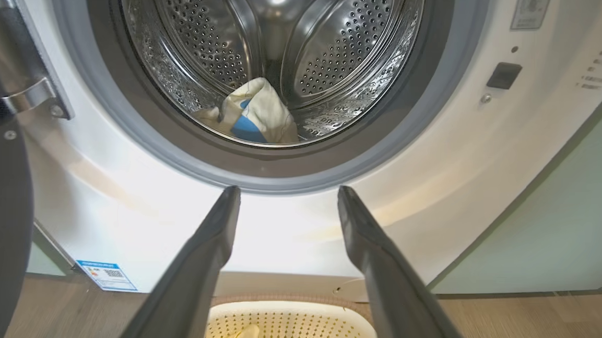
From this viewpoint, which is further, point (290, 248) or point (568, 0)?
point (290, 248)

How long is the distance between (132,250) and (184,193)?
0.492 ft

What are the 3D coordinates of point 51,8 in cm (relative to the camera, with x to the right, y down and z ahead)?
(-18.4, -11.9, 16.7)

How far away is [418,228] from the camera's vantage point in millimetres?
341

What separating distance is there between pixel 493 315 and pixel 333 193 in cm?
53.2

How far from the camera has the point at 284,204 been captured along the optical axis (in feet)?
1.09

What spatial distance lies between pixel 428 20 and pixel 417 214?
0.703 feet

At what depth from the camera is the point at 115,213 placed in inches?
12.22

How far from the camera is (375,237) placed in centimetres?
8.0

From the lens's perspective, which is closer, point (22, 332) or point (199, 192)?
point (199, 192)

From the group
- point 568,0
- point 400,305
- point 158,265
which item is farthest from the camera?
point 158,265

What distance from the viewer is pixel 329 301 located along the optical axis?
40.0 centimetres

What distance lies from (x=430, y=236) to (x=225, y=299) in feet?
1.00

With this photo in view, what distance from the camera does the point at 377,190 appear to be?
12.37 inches

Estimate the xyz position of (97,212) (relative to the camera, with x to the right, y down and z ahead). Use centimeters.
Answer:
(-25.4, 5.4, 30.8)

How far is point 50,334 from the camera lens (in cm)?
43.8

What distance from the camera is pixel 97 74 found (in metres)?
0.20

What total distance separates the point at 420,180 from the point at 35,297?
29.05 inches

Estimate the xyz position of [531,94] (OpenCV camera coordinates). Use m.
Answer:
(0.202, -0.065, 0.221)

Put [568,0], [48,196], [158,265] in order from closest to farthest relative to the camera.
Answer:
[568,0] → [48,196] → [158,265]

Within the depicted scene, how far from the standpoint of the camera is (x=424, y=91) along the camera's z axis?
22.7 centimetres

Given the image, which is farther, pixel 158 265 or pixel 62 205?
pixel 158 265

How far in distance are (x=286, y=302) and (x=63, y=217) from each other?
32.8 centimetres
